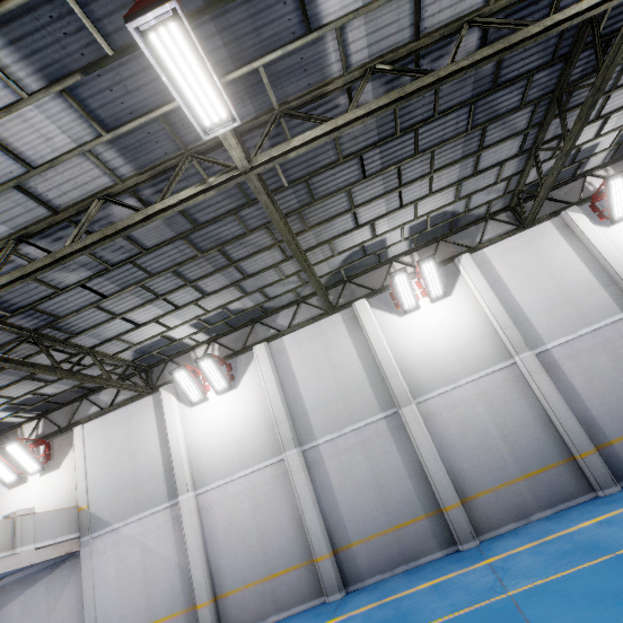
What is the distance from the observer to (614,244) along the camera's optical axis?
1154 centimetres

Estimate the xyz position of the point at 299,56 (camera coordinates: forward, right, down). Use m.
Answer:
(6.15, -0.19, -4.37)

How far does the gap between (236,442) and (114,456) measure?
480 centimetres

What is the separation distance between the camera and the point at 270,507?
11.6 m

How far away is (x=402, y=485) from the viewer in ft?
35.5

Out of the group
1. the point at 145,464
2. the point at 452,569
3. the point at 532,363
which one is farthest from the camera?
the point at 145,464

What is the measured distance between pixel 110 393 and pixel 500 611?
46.6 ft

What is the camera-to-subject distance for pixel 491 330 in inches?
459

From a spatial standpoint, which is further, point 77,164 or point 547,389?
point 547,389

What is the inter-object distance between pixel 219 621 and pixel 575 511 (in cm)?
1046

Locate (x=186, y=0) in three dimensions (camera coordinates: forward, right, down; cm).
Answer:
(504, -172, -432)

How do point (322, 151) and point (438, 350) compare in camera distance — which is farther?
point (438, 350)

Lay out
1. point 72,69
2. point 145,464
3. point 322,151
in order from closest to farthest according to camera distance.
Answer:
point 72,69
point 322,151
point 145,464

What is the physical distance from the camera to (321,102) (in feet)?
23.0

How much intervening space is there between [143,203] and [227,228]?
2.09m

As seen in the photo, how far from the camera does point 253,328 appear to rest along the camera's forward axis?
45.9 ft

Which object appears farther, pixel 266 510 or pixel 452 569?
pixel 266 510

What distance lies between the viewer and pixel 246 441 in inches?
493

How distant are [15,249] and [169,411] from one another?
7.72 m

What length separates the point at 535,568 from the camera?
23.0 ft

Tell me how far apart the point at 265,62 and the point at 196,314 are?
327 inches

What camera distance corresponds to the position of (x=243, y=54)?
231 inches

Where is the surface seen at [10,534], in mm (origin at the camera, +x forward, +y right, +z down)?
(11136, -8820, 6553)
